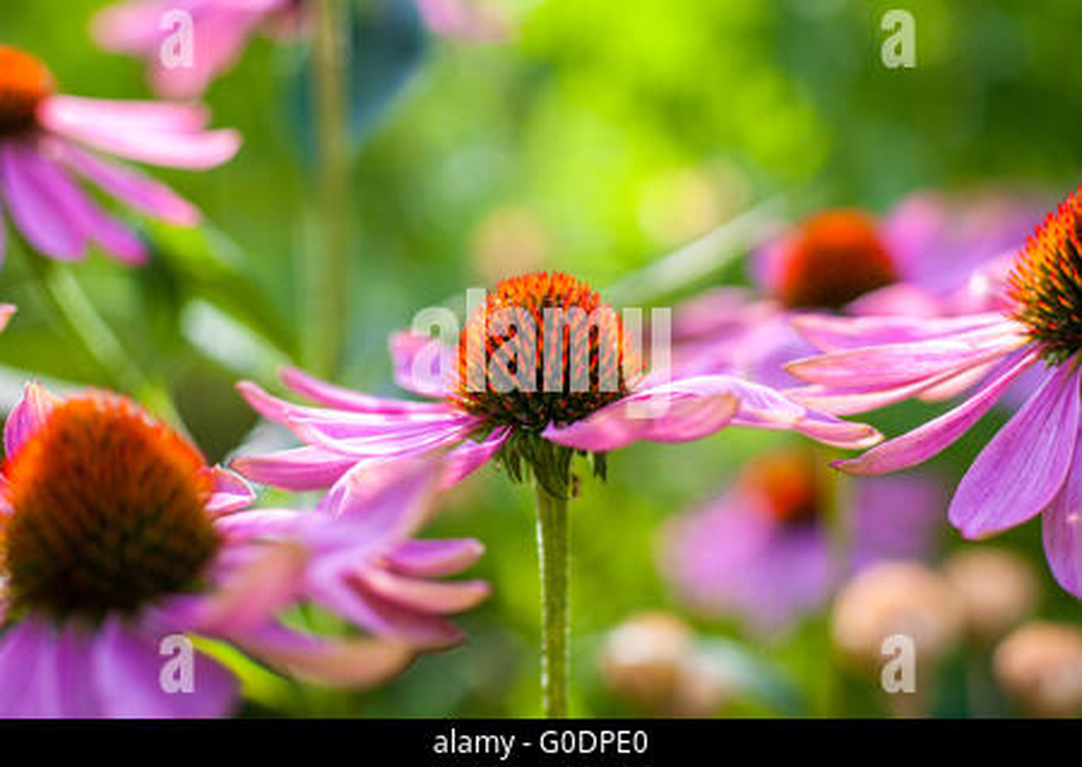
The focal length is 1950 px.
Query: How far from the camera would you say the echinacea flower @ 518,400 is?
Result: Around 31.9 cm.
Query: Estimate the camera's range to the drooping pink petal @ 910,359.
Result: Approximately 32.4 cm.
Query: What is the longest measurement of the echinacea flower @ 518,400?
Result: About 10.0 cm.
